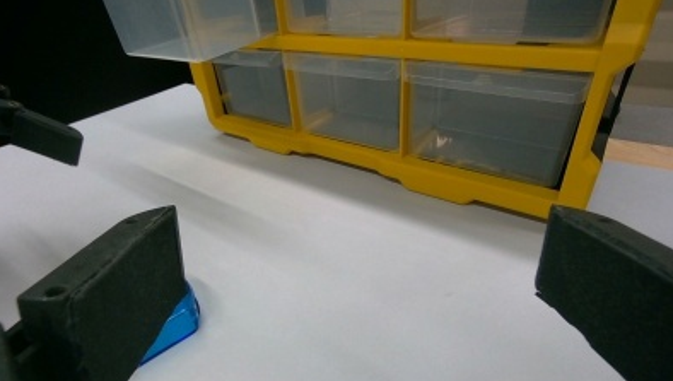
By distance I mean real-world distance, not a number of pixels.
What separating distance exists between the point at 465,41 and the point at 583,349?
0.19 m

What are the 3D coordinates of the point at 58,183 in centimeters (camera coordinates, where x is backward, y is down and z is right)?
(-38.7, -0.7, -29.7)

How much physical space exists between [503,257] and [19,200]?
0.44m

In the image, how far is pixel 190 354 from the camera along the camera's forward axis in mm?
200

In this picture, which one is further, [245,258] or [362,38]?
[362,38]

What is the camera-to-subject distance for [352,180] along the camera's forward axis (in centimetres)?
34.0

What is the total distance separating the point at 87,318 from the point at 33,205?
38.7 cm

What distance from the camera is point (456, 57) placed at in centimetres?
24.9

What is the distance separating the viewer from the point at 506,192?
267 mm

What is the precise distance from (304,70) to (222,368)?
24.1 centimetres

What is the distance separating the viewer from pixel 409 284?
0.23 metres

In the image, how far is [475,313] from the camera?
207 mm

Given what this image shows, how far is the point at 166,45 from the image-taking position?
29.4 centimetres

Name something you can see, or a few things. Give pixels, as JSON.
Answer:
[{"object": "box", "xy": [173, 325]}]

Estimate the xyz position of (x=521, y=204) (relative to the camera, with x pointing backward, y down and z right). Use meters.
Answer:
(-0.264, 0.010, 0.131)

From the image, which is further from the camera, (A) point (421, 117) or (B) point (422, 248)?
(A) point (421, 117)

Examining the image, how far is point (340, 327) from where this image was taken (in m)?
0.21

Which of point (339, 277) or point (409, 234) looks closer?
point (339, 277)
